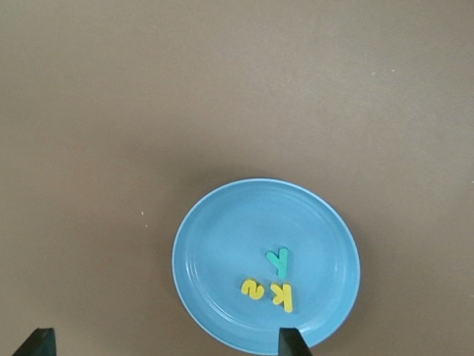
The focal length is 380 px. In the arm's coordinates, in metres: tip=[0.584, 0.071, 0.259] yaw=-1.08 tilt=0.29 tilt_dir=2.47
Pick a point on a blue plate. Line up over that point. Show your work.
Blue plate: pixel (251, 218)
Spot straight below the gripper: (245, 203)
Offset right in the image ≈ 0.006 m
Offset up in the image ≈ -0.017 m
Image right, in the arm's axes = (cos(yaw), sin(yaw)) = (cos(-1.08), sin(-1.08)) = (0.471, -0.882)
Image up, in the arm's axes = (-sin(yaw), cos(yaw)) = (0.882, 0.471)
Move = offset right · image right + offset up · image up = 0.006 · (0.471, -0.882) + (-0.017) · (0.882, 0.471) = (-0.012, -0.013) m
Goal = tip + move = (0.584, 0.071) + (-0.012, -0.013) = (0.572, 0.058) m
Length of the move = √((-0.012)² + (-0.013)²) = 0.018 m
Already lined up (within 0.02 m)? 0.018 < 0.02, so yes
